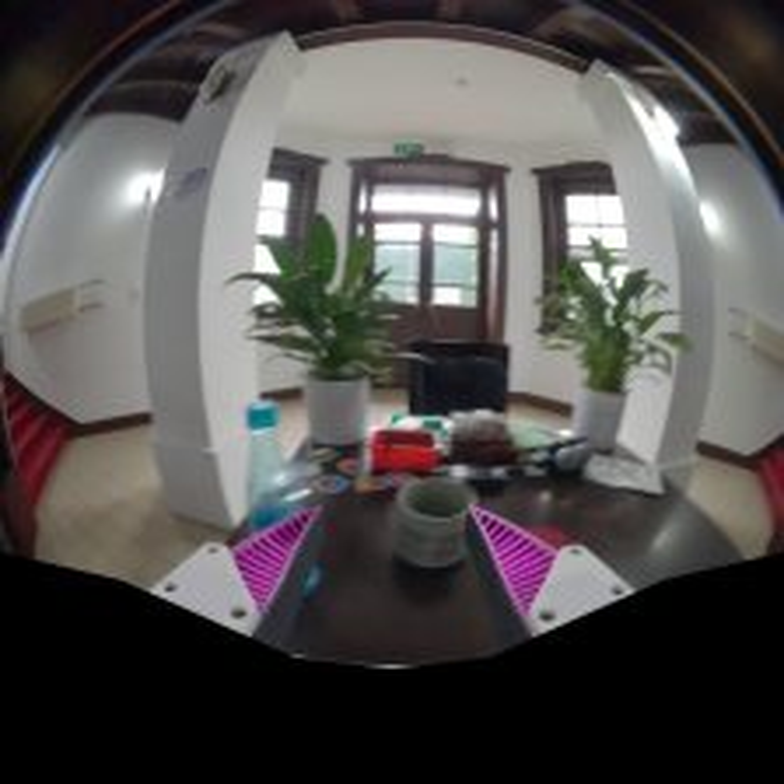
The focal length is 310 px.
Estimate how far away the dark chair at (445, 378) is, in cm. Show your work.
Real size ≈ 41.9 cm
Endpoints: (407, 378), (505, 378)
Apparent size = 505 − 407 = 98 px
Distance from the camera = focal length × real size ÷ apparent size = 310 × 41.9 ÷ 98 = 132.5 cm
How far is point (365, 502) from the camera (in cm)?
49.1
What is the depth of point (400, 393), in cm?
375.5
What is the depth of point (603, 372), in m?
0.624
